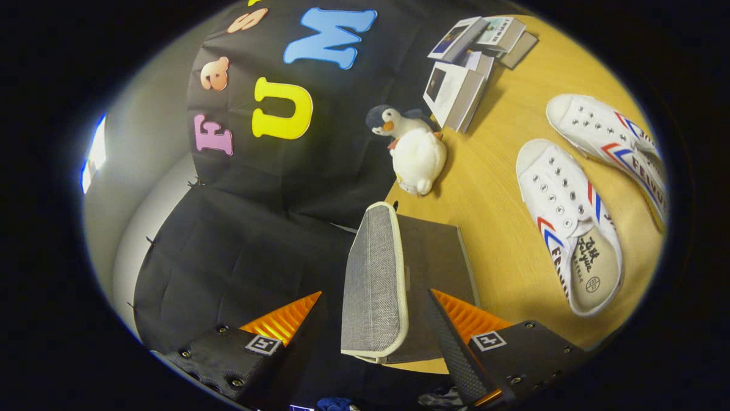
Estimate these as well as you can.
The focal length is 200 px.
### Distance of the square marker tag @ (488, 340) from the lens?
About 6 centimetres

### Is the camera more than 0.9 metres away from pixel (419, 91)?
No

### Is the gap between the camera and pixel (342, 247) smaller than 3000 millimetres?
Yes

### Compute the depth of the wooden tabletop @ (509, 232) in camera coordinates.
About 24 centimetres

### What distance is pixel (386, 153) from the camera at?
About 87 centimetres

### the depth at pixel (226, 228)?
About 87 centimetres

